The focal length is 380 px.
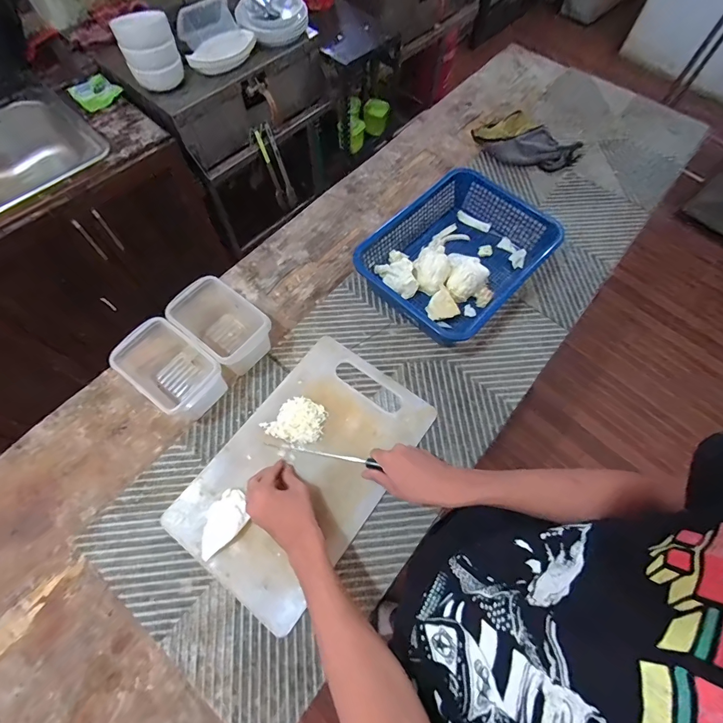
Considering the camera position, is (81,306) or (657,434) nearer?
(81,306)

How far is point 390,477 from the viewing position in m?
0.538

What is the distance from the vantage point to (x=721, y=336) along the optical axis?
1.926m

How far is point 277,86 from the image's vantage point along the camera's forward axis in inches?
46.68

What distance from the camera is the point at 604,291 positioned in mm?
1863

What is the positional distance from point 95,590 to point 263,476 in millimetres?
279

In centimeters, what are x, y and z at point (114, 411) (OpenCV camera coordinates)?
(-42.2, 8.6, 65.1)

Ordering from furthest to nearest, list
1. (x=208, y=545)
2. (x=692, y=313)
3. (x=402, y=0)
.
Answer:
(x=692, y=313) > (x=402, y=0) > (x=208, y=545)

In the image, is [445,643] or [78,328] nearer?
[445,643]

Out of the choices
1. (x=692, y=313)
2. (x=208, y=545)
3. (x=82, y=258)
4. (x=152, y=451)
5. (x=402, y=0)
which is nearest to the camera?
(x=208, y=545)

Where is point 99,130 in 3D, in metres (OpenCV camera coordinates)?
(-0.726, -0.640, 1.060)

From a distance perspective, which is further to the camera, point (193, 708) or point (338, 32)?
point (338, 32)

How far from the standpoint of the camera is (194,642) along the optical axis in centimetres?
51.5

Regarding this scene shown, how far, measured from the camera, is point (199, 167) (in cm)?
120.7

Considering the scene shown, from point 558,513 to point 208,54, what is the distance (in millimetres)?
1395

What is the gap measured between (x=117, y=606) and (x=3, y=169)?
55.55 inches

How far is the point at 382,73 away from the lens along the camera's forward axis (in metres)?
1.504

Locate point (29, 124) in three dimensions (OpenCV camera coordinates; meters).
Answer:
(-1.008, -0.720, 1.160)

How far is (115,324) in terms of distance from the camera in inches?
51.91

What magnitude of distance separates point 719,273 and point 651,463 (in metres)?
1.070

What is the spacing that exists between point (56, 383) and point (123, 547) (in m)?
1.020

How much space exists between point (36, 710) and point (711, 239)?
9.057 ft

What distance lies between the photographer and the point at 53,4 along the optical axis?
1098mm
